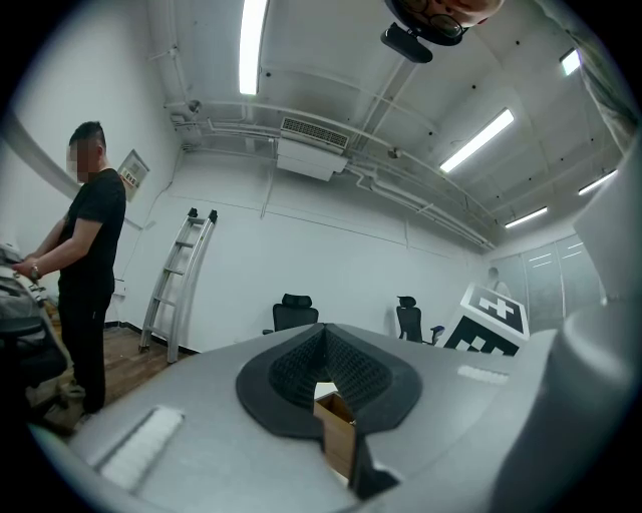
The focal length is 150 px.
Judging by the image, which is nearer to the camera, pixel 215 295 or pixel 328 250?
pixel 215 295

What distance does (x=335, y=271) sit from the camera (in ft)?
16.995

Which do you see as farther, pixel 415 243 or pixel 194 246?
pixel 415 243

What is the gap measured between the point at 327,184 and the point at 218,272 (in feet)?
17.387

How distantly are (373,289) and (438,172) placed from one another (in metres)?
5.040

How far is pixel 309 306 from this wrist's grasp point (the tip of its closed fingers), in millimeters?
4134

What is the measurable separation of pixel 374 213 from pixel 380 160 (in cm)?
225.2

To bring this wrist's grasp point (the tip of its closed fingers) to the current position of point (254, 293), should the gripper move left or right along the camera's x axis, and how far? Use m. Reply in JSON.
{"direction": "left", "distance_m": 2.142}

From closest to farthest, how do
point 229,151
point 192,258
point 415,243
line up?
point 192,258 < point 229,151 < point 415,243

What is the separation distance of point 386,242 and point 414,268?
6.048 feet

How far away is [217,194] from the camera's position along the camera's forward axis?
464.7 centimetres

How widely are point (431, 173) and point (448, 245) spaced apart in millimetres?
4400

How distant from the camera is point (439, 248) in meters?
7.267

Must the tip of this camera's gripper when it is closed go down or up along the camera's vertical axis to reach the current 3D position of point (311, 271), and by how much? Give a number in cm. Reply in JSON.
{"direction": "down", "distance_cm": 49.2}

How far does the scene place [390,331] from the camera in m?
5.213

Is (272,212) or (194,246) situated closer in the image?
(194,246)

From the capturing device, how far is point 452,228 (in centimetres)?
685.1

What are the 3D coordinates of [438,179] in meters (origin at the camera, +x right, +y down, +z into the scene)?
(5.883, -3.890, 6.307)

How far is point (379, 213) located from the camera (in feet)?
21.426

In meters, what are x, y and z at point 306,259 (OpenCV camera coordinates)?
(-0.630, 0.149, 5.000)

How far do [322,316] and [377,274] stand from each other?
2642 millimetres

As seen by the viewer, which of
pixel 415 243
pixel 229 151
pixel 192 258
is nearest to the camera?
pixel 192 258

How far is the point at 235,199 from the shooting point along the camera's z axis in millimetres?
4812

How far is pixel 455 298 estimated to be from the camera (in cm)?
680.7

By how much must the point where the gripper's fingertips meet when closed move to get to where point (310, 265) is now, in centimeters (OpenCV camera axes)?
(-50.2, 29.5, 486.9)

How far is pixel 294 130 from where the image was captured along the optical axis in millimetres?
3734

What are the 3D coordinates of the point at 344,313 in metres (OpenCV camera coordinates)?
(0.646, 1.979, 4.879)
